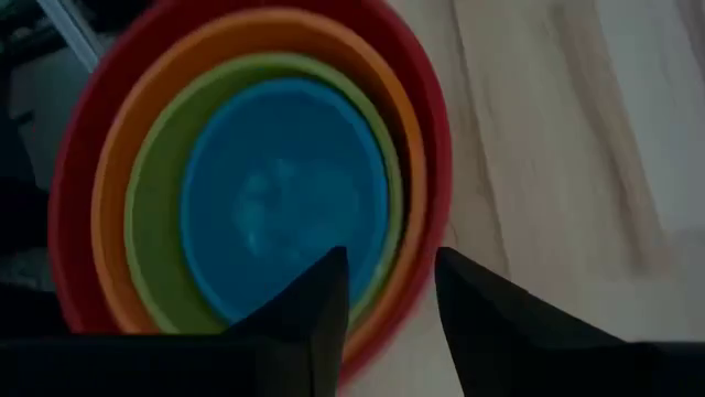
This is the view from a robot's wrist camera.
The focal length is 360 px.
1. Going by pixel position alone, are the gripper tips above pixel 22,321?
Yes.
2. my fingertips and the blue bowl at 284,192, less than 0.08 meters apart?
No.
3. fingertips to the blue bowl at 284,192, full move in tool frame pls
Left: 0.059 meters, down: 0.025 meters, forward: 0.134 meters.
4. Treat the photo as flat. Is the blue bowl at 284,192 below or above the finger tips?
Above.
